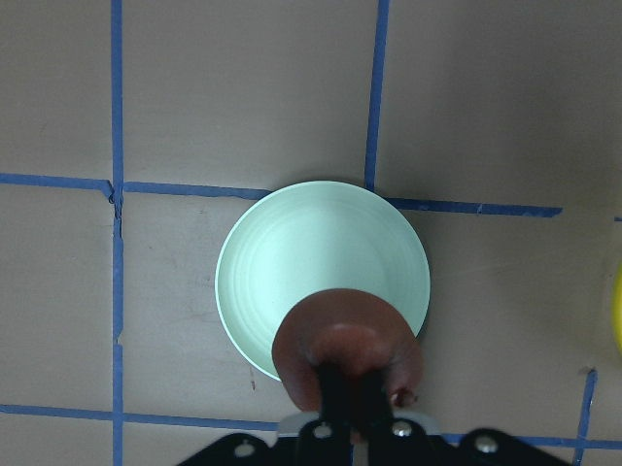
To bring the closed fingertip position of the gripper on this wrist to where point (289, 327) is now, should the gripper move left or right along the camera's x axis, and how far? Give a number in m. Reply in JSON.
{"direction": "left", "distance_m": 0.022}

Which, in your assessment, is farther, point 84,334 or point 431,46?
point 84,334

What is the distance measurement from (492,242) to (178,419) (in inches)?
14.44

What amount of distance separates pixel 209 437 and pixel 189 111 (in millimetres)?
333

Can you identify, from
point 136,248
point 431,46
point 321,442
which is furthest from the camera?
point 136,248

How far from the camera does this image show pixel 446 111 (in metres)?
0.421

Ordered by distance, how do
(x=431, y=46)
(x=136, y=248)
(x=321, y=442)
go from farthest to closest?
1. (x=136, y=248)
2. (x=431, y=46)
3. (x=321, y=442)

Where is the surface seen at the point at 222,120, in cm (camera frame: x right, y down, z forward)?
(-8.6, -10.7, 42.4)

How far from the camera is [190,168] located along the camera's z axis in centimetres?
43.0

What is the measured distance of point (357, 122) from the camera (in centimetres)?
42.3

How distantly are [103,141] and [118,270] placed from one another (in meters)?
0.126

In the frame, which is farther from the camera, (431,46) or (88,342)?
(88,342)

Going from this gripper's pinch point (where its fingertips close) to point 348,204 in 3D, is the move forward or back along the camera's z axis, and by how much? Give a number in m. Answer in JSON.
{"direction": "forward", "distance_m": 0.263}

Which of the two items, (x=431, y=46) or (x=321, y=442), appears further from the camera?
(x=431, y=46)

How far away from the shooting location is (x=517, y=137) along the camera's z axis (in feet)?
1.393

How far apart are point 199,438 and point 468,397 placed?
0.283m

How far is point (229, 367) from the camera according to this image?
46.1cm

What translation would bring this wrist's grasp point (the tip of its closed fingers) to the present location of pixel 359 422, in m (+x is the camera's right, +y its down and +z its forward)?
(0.002, 0.004, -0.013)

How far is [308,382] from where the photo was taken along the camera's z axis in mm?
163

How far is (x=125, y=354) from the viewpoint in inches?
18.07

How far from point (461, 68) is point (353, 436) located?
36.9 cm

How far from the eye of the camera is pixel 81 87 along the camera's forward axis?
0.420 m

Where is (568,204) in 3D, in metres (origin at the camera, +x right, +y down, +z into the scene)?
(0.245, -0.029, 0.433)

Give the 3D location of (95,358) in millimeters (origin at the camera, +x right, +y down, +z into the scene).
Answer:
(-222, 127, 460)

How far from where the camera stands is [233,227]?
411 mm

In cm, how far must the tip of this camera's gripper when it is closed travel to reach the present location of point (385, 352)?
2.0

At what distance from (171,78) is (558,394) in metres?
0.495
